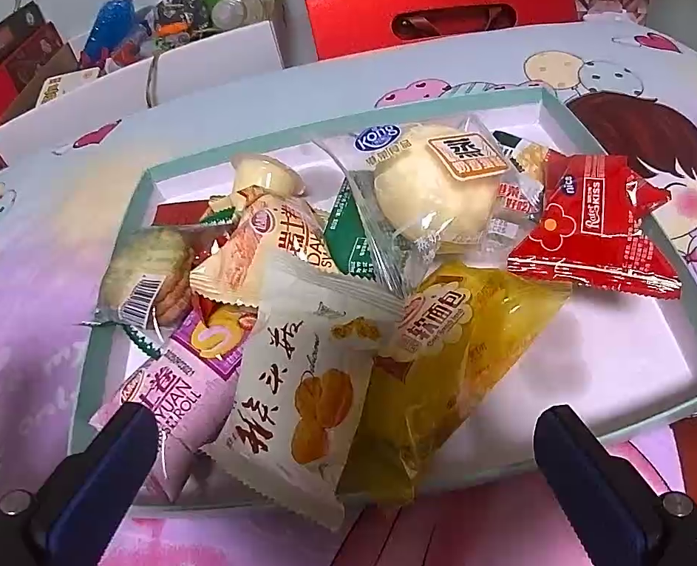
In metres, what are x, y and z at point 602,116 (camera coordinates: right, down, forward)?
(0.185, -0.120, 0.278)

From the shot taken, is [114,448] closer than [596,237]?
Yes

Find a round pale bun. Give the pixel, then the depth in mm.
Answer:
(431,196), 175 mm

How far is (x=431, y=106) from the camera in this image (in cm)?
28.8

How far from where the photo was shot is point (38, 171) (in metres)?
0.398

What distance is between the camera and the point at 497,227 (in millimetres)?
183

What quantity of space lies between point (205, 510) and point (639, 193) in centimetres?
23.9

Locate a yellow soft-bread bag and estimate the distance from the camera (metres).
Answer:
[453,373], 0.154 metres

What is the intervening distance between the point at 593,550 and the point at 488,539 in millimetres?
95

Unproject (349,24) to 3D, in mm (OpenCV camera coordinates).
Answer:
(2, -289, 450)

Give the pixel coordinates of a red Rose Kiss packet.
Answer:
(593, 233)

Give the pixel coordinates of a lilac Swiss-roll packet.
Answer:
[179, 403]

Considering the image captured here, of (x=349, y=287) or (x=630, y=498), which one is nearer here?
(x=630, y=498)

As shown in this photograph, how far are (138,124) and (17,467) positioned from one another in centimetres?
33.7

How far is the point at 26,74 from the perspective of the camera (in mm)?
532

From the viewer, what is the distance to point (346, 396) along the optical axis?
0.143 meters

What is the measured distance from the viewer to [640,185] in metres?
0.184

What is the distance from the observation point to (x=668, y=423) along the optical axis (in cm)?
15.2

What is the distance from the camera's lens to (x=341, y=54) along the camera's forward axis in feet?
1.530

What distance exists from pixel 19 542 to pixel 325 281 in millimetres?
117

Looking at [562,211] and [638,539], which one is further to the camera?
[562,211]
